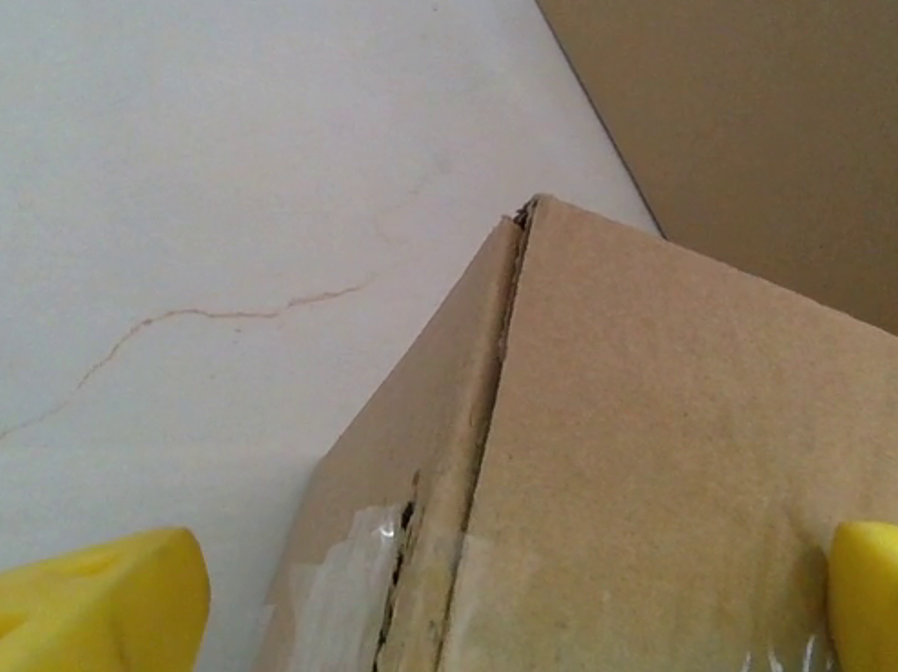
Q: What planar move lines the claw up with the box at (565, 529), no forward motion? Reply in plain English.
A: Shift 0.006 m right and 0.013 m up.
